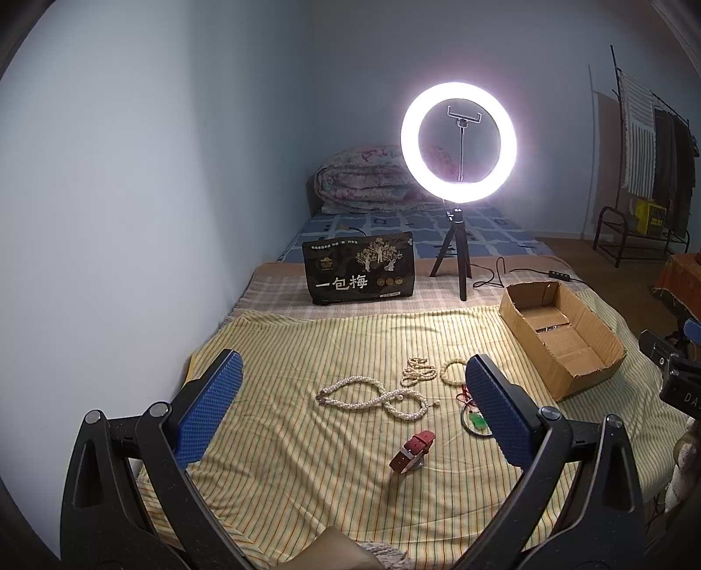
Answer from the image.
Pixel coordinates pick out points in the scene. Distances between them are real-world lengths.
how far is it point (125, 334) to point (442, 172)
64.3 cm
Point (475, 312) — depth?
51.9 cm
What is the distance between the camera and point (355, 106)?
150.5 cm
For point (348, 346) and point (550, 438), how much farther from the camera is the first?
43.2 cm
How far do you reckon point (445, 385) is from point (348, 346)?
18.8 cm
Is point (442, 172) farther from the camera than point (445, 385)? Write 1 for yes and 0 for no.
1
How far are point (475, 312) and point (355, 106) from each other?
155.5 cm
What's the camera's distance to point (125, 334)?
29.1 cm
